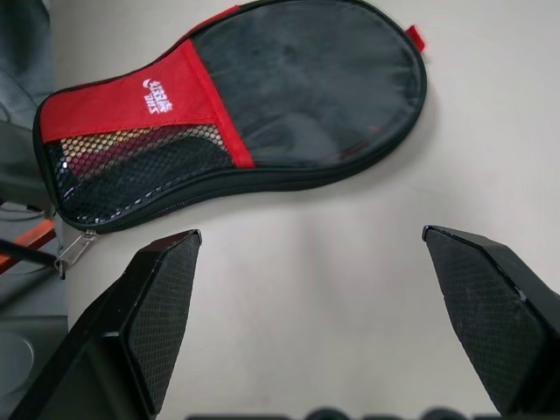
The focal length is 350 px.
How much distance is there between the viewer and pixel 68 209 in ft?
0.69

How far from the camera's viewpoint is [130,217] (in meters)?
0.21

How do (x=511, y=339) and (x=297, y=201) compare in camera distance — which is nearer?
(x=511, y=339)

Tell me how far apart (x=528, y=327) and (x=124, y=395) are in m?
0.07

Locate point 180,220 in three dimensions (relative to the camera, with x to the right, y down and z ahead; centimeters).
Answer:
(-6.0, 0.7, 21.8)

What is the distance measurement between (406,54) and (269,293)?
187 mm

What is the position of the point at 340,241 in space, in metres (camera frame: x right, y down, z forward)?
(0.038, 0.019, 0.205)

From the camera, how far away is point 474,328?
3.03 inches

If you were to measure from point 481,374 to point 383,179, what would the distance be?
0.15 meters

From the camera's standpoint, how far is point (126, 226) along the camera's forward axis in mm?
216

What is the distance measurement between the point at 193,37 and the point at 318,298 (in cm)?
20.7

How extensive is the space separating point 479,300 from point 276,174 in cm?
15.0

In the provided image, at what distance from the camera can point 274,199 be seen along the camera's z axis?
219 mm

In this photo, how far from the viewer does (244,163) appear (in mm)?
213

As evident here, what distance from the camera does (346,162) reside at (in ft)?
0.70

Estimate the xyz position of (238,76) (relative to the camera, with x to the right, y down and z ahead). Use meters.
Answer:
(-0.026, -0.092, 0.238)

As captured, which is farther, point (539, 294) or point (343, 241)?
point (343, 241)

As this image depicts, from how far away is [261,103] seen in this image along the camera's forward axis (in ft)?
0.75

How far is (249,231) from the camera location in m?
0.21

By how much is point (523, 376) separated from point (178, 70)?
25.1cm

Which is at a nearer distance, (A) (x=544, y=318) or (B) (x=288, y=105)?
(A) (x=544, y=318)
